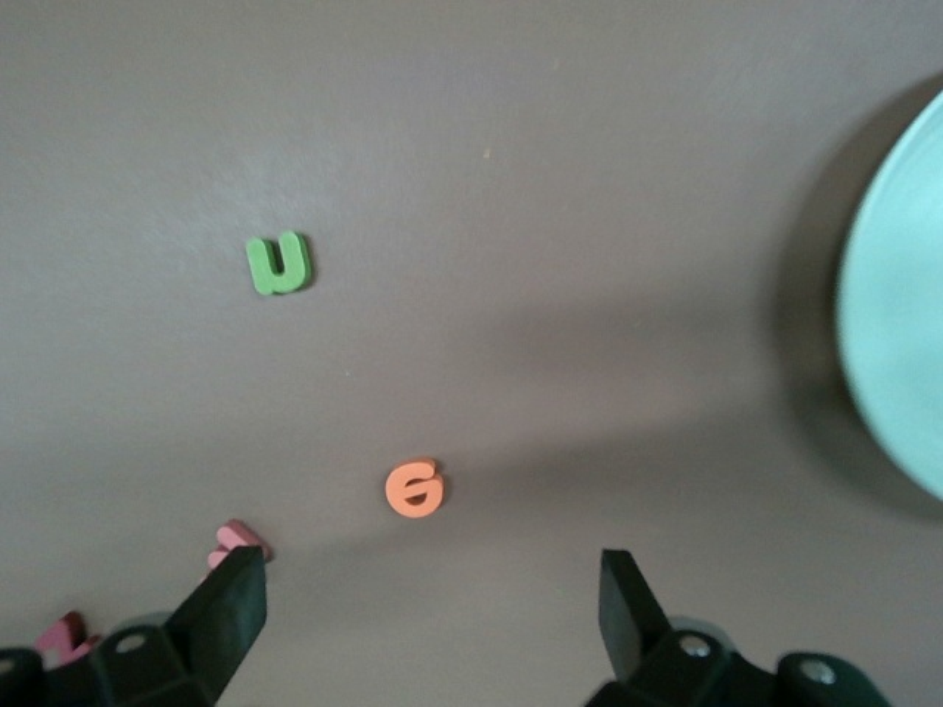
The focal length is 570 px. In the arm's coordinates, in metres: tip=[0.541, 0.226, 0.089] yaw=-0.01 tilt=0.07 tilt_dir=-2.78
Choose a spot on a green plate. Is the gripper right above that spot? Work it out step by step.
Green plate: at (901, 338)
Where the gripper would land: (462, 458)
Error right in the picture ≈ 0.181 m
Error up in the picture ≈ 0.054 m
Picture right, in the arm's axes = (cos(yaw), sin(yaw)) = (cos(-0.01), sin(-0.01)) = (1.000, -0.010)
Picture up, in the arm's axes = (-sin(yaw), cos(yaw)) = (0.010, 1.000)
Move = error right × picture right + error up × picture up = 0.181 × (1.000, -0.010) + 0.054 × (0.010, 1.000) = (0.182, 0.052) m
Goal = tip + move = (0.541, 0.226) + (0.182, 0.052) = (0.723, 0.278) m
Distance to move = √(0.182² + 0.052²) = 0.189 m
Lined up (within 0.02 m)? 0.189 ≥ 0.02, so no
